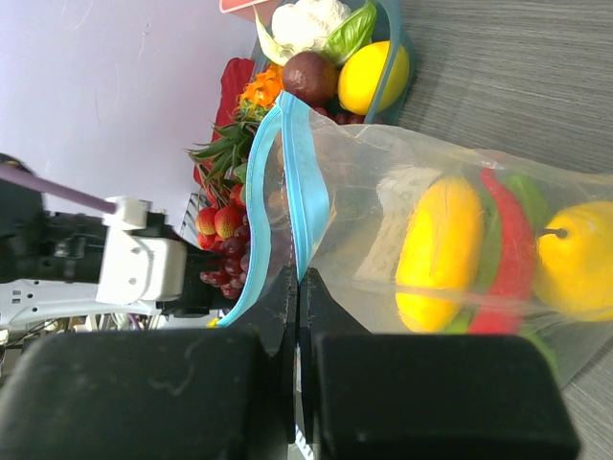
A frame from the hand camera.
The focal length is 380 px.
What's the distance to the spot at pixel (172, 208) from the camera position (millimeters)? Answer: Its depth is about 841 millimeters.
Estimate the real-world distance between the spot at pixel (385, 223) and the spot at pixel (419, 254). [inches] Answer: Roughly 1.2 inches in a straight line.
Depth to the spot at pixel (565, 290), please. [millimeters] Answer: It's roughly 257 millimeters from the lens.
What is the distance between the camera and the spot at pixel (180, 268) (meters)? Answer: 0.257 meters, roughly.
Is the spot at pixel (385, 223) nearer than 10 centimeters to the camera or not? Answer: No.
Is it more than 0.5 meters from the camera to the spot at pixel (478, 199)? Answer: No.
